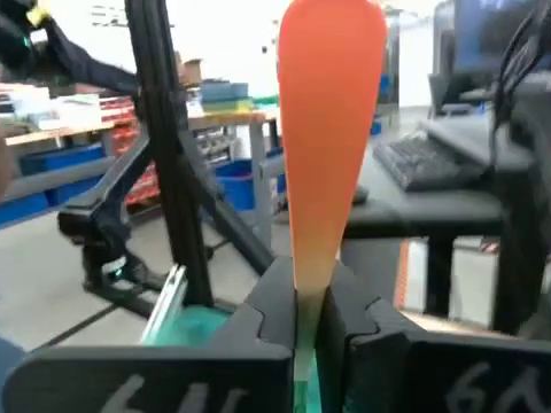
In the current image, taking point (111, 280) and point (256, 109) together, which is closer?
point (111, 280)

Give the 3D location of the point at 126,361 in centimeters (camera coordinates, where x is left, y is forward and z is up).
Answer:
(1.4, 3.4, -1.4)

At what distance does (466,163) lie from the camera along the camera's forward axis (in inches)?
29.75

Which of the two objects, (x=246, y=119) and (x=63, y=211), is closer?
(x=63, y=211)

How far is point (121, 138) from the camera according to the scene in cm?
260.4

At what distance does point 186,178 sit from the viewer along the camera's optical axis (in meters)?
0.360

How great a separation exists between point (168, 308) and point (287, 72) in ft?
1.289

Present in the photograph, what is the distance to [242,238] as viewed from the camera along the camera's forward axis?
1.168 feet

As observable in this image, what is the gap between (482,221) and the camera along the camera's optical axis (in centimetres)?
61.8

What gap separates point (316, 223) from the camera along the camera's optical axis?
0.071 metres

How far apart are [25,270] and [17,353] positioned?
2.285m

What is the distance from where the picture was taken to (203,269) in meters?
0.420

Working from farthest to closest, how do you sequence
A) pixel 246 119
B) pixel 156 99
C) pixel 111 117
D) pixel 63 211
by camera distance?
pixel 111 117 → pixel 246 119 → pixel 63 211 → pixel 156 99

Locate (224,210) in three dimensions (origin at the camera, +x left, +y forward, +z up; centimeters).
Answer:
(5.0, 36.0, -0.4)

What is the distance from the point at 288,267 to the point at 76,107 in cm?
276.8

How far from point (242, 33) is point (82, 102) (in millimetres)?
1565

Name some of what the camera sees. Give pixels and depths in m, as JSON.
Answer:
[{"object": "orange-handled spoon", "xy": [327, 126], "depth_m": 0.060}]

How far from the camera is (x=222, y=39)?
3.267m
